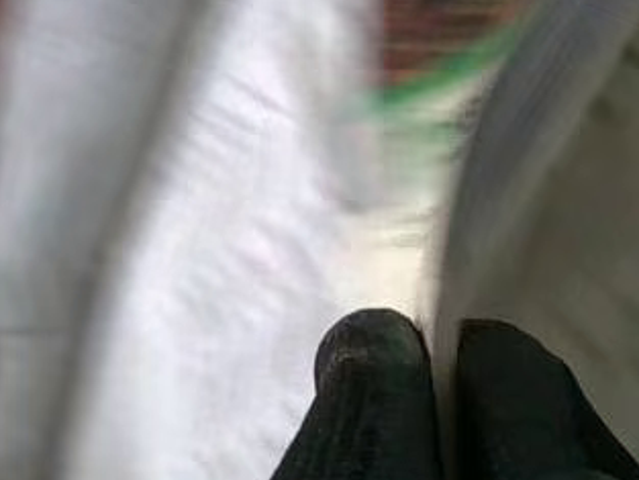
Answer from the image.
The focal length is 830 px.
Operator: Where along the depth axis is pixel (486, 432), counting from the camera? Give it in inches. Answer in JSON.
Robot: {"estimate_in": 2.7}
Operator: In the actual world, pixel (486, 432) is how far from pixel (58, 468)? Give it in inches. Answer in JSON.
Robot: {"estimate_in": 14.9}
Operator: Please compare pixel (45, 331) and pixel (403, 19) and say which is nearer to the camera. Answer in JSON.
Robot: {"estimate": "pixel (403, 19)"}
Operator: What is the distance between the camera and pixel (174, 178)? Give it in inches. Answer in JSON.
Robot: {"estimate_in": 13.9}
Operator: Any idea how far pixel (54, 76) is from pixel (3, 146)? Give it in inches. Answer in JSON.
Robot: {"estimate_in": 1.6}
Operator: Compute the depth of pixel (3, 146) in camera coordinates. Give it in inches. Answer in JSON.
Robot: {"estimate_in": 14.8}
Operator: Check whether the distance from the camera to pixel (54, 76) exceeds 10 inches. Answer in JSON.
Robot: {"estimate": true}
